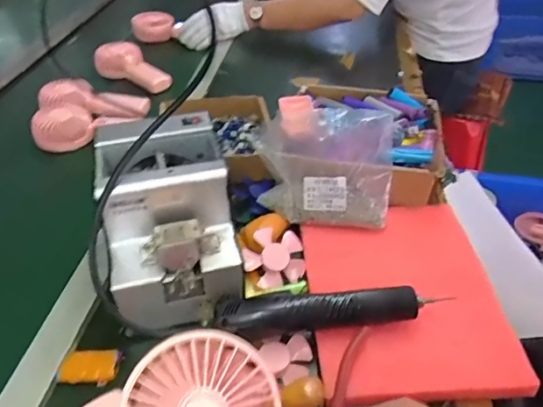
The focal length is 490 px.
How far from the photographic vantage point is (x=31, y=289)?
740 mm

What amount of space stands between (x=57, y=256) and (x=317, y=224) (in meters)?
0.420

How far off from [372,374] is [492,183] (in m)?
0.630

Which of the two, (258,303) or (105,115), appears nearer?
(258,303)

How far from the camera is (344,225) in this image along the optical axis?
0.581 metres

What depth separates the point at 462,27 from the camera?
103.0 cm

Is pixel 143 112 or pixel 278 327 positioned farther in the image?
pixel 143 112

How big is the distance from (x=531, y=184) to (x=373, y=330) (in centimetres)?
63.1

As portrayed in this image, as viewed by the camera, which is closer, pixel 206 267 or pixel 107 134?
pixel 206 267

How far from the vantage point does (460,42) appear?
1056mm

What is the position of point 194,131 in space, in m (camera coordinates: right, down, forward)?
(-0.082, -0.077, 0.521)

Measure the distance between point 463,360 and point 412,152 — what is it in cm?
26.7

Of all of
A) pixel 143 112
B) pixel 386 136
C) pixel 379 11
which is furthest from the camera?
pixel 379 11

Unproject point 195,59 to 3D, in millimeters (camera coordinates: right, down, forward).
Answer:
(-164, -311, 1050)

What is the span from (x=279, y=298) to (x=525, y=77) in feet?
6.390

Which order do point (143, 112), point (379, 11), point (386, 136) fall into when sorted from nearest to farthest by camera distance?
point (386, 136) → point (143, 112) → point (379, 11)

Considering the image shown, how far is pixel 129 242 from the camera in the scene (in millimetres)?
474

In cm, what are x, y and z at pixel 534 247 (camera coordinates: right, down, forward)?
(49.3, 8.3, 91.1)

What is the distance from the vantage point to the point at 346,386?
43.0cm

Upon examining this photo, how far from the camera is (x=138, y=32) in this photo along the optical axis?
102.6 cm

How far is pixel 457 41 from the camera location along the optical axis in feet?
3.467

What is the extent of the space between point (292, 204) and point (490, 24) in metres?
0.752

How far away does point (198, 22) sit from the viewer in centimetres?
100.2
